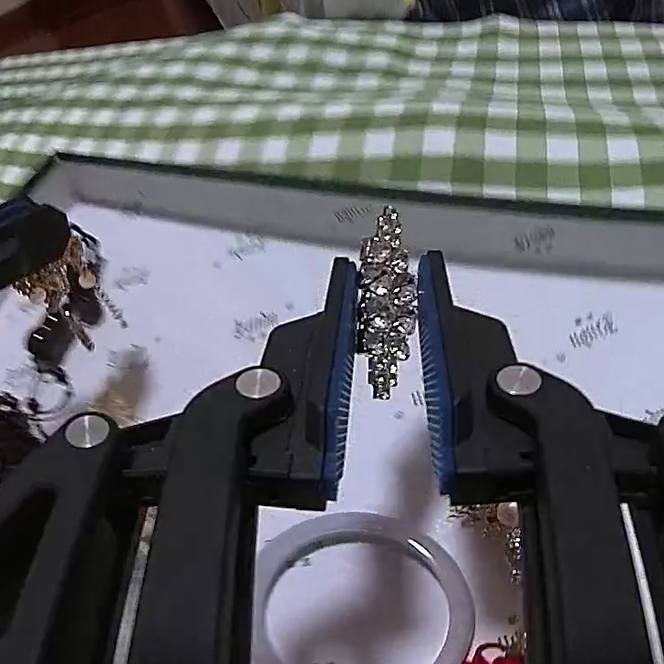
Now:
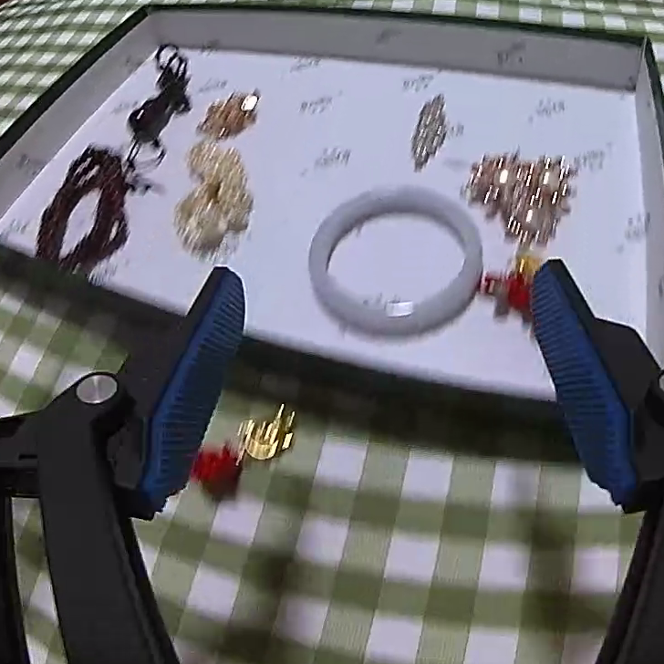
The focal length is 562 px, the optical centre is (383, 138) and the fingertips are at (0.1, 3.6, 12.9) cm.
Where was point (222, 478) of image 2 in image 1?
out of view
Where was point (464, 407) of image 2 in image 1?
out of view
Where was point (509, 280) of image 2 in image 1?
[507, 660]
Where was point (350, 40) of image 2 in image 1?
[306, 217]
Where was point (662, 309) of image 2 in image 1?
out of view
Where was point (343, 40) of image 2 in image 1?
[296, 217]
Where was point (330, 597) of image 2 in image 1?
out of view
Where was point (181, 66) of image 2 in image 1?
[90, 250]
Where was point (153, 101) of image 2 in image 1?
[55, 314]
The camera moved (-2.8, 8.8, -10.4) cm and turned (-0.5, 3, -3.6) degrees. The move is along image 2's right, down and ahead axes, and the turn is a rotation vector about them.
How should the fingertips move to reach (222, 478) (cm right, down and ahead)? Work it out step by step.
In image 1: out of view, so can't triangulate
Depth by eye ≈ 15.6 cm
Right of the camera ≈ -5.4 cm
Down from the camera ≈ 11.3 cm
From the fingertips = (right, down, depth) - fingertips = (-5.4, 11.3, 15.6) - (0.1, 3.6, 12.9) = (-5.5, 7.7, 2.7) cm
Between the fingers? no
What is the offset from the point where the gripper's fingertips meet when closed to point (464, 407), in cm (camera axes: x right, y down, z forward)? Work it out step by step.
In image 1: out of view, so can't triangulate
Depth by eye ≈ 16.0 cm
Right of the camera ≈ 2.5 cm
Down from the camera ≈ 8.4 cm
From the fingertips = (right, down, depth) - fingertips = (2.5, 8.4, 16.0) - (0.1, 3.6, 12.9) = (2.4, 4.8, 3.1) cm
Between the fingers? no
